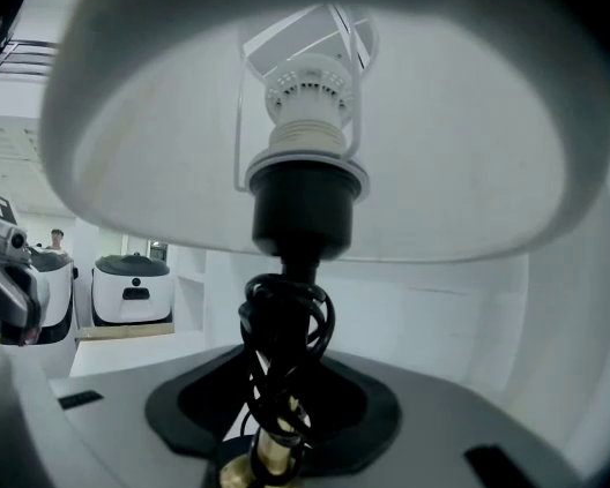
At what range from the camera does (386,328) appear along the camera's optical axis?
0.37 m

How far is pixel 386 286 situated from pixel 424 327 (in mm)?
127

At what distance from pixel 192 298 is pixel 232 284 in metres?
0.29

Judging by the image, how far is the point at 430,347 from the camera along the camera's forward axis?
0.31m

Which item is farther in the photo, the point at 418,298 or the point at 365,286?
the point at 365,286

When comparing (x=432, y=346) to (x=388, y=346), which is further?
(x=388, y=346)

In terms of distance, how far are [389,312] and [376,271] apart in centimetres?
10.2

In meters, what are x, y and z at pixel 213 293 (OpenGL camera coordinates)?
(-0.242, -0.129, -0.411)

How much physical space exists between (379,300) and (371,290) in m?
0.03

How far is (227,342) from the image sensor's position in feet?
1.38

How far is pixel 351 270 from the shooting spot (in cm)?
44.4

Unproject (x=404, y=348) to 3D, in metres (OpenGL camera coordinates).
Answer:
(0.238, -0.236, -0.338)

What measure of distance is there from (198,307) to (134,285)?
22.11 inches

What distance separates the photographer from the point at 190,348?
1.424 ft

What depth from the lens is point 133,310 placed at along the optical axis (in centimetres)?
68.6

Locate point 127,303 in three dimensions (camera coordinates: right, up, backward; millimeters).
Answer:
(-1008, -322, -670)

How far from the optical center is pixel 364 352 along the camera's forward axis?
0.39m

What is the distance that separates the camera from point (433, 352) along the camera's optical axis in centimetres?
30.1

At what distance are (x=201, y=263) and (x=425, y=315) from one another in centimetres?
75.4

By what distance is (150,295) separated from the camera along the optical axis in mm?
797
